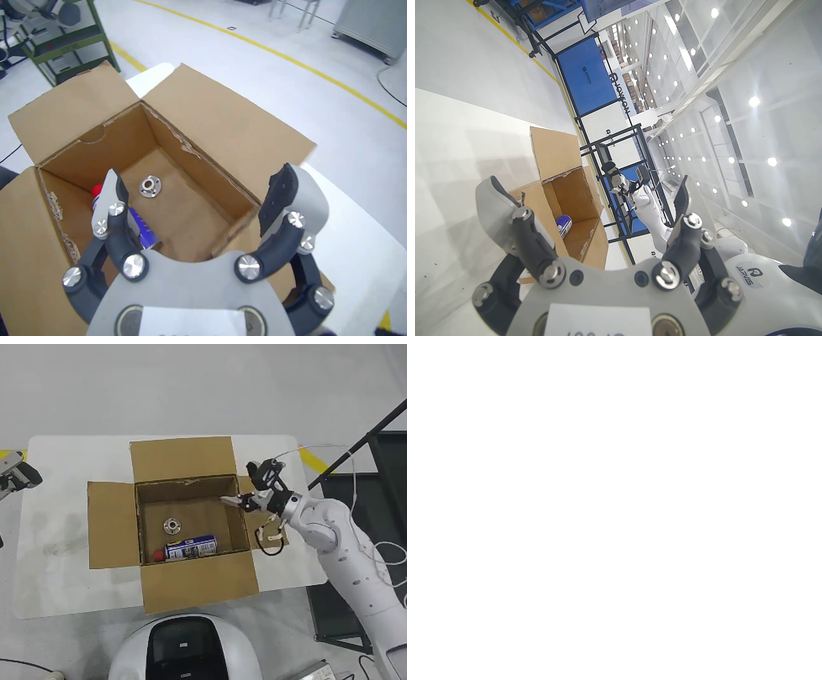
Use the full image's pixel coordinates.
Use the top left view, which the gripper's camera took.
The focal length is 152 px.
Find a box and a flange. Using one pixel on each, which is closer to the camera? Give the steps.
Box: at (222, 127), depth ~ 24.6 cm
Flange: at (150, 187), depth ~ 36.5 cm
Comparison: 24.6 < 36.5
Answer: box
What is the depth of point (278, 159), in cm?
21.2
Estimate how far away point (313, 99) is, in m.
1.393
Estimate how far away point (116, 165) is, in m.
0.381
